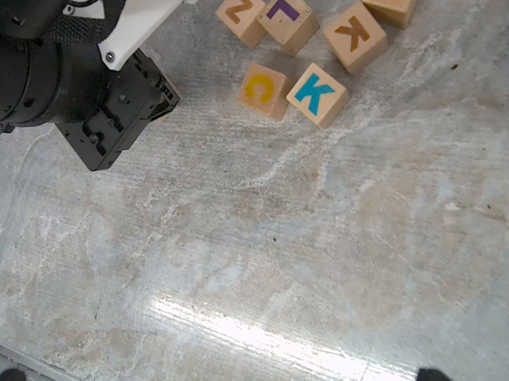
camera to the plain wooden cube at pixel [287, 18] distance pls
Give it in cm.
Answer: The camera is 28.4 cm from the plain wooden cube at pixel [287, 18].
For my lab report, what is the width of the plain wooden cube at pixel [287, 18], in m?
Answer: Somewhere near 0.039 m.
